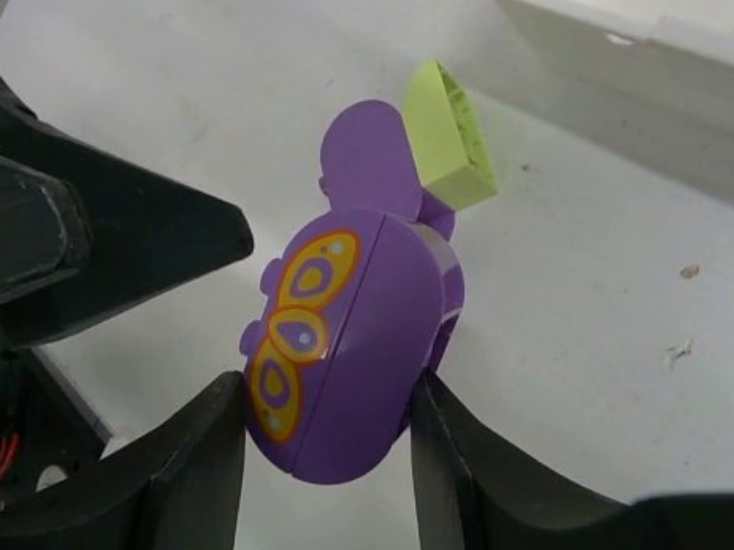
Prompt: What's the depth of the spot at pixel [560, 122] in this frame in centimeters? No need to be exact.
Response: Around 24 cm.

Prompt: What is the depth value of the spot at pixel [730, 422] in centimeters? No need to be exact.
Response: Depth: 19 cm.

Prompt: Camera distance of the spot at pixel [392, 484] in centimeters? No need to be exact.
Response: The depth is 24 cm.

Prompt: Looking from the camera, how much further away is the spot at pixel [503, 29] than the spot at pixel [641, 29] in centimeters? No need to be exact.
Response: 9 cm behind.

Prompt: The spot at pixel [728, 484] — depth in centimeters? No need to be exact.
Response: Roughly 19 cm.

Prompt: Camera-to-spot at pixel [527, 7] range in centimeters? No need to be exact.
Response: Around 19 cm.

